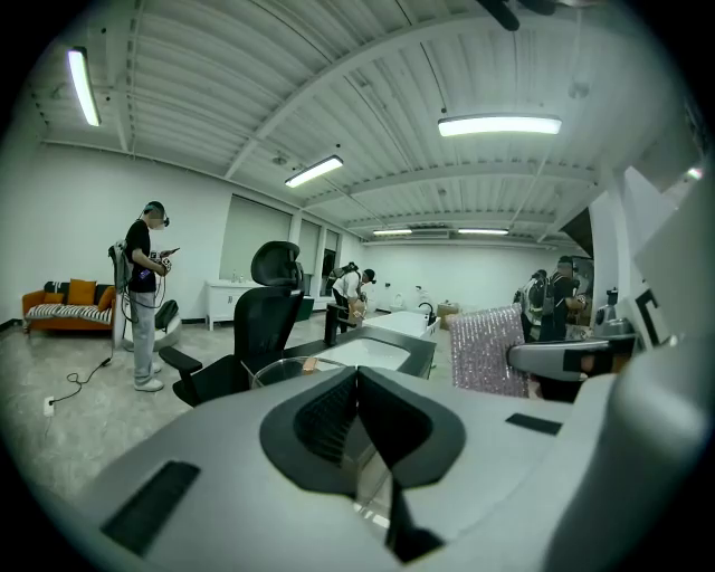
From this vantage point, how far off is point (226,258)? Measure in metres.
2.9 m.
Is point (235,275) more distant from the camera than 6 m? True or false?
False.
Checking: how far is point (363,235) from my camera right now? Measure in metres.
5.5 m.
